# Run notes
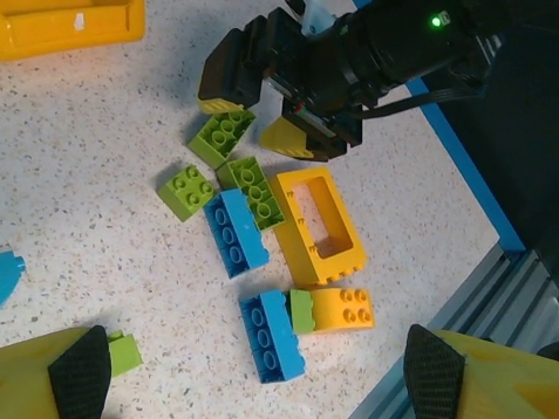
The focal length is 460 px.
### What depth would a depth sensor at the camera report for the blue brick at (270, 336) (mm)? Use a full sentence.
The estimated depth of the blue brick at (270, 336) from the camera is 337 millimetres.

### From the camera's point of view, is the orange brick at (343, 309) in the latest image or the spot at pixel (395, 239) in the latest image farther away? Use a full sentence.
Of the two, the spot at pixel (395, 239) in the latest image and the orange brick at (343, 309) in the latest image, the farther is the spot at pixel (395, 239) in the latest image.

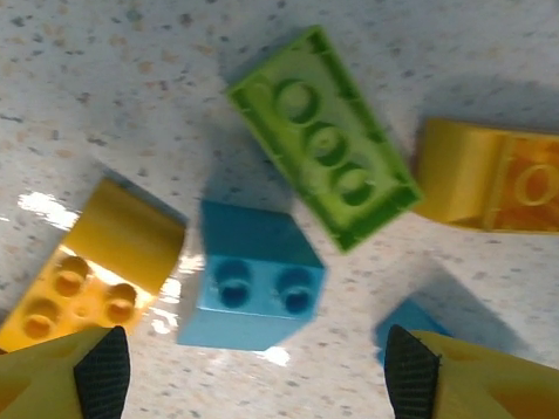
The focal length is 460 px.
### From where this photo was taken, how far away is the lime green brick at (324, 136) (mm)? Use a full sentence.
The distance from the camera to the lime green brick at (324, 136) comes out to 136 millimetres.

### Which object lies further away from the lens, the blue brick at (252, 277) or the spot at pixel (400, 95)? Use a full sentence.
Of the blue brick at (252, 277) and the spot at pixel (400, 95), the one with the larger depth is the spot at pixel (400, 95).

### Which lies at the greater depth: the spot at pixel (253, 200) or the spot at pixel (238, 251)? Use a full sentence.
Given the spot at pixel (253, 200) and the spot at pixel (238, 251), the farther one from the lens is the spot at pixel (253, 200).

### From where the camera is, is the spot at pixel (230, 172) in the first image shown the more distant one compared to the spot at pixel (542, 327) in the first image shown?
no

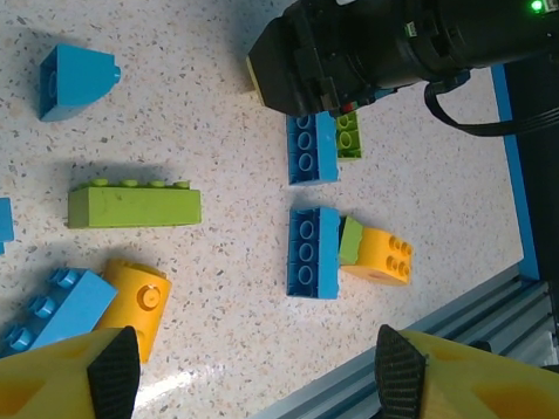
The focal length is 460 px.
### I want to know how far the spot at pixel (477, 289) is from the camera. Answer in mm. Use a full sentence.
The spot at pixel (477, 289) sits 532 millimetres from the camera.

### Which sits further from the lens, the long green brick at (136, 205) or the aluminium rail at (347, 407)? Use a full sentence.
From the camera's viewpoint, the farther of the aluminium rail at (347, 407) and the long green brick at (136, 205) is the aluminium rail.

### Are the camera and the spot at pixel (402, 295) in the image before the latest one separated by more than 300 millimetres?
no

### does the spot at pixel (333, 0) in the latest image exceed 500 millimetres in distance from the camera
no

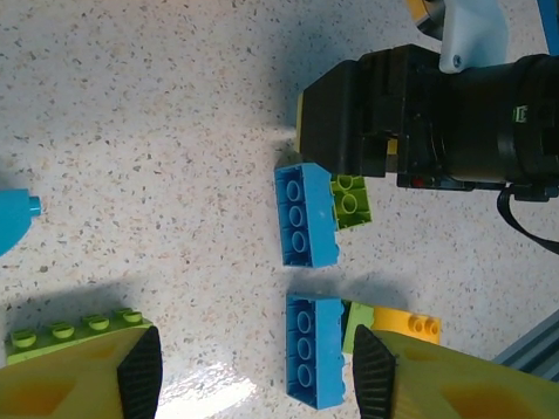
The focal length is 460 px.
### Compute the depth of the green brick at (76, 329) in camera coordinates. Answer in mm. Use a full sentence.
The green brick at (76, 329) appears at a camera distance of 209 millimetres.

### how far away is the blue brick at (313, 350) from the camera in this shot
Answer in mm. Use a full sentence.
The distance between the lens and the blue brick at (313, 350) is 279 millimetres.

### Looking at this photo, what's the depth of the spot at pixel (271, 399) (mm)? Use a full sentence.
Judging by eye, the spot at pixel (271, 399) is 289 millimetres from the camera.

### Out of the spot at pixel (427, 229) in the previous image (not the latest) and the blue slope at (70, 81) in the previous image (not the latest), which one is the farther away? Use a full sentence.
Between the spot at pixel (427, 229) in the previous image (not the latest) and the blue slope at (70, 81) in the previous image (not the latest), the greater distance from the camera belongs to the spot at pixel (427, 229) in the previous image (not the latest).

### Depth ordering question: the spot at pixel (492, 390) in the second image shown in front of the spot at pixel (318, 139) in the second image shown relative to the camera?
yes

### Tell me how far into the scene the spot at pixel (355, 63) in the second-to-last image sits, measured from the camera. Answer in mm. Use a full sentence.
The distance from the camera to the spot at pixel (355, 63) in the second-to-last image comes out to 248 millimetres.

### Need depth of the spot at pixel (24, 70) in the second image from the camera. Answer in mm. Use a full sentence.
The z-distance from the camera to the spot at pixel (24, 70) in the second image is 120 millimetres.

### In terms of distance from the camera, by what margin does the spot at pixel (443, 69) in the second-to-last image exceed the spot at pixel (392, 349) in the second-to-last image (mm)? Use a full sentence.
Subtracting the depth of the spot at pixel (392, 349) in the second-to-last image from that of the spot at pixel (443, 69) in the second-to-last image gives 135 millimetres.

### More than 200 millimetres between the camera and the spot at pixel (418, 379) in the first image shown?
no

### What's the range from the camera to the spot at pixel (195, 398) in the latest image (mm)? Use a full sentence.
The camera is separated from the spot at pixel (195, 398) in the latest image by 262 millimetres.

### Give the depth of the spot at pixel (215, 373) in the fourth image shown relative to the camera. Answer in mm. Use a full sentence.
The distance between the lens and the spot at pixel (215, 373) in the fourth image shown is 269 millimetres.

